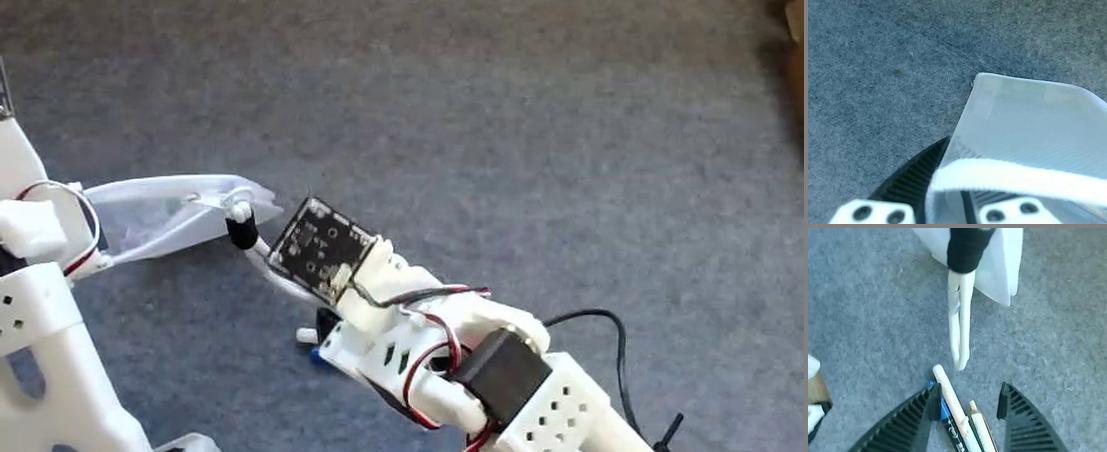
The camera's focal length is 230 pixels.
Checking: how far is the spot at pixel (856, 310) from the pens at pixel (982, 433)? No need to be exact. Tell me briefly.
approx 19 cm
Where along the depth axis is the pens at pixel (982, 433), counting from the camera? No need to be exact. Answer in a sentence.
The depth is 23 cm.
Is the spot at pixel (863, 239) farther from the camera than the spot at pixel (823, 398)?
yes
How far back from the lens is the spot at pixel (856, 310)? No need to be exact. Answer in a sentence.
The camera is 27 cm from the spot at pixel (856, 310).
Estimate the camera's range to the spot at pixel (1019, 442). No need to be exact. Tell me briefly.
8 cm.
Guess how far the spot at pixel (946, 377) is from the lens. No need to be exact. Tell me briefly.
About 25 cm.
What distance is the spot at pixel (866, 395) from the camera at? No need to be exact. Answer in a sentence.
Its depth is about 24 cm.
